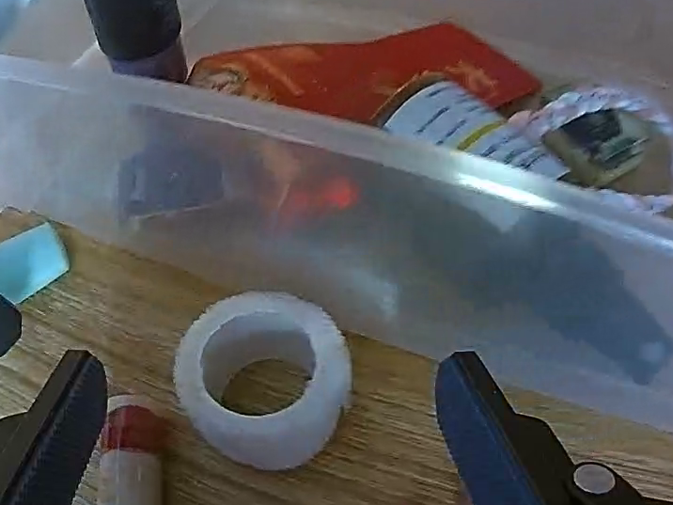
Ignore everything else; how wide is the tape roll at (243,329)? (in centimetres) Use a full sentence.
The width across the tape roll at (243,329) works out to 3.9cm.

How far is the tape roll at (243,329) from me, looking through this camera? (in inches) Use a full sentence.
The camera is separated from the tape roll at (243,329) by 5.4in.

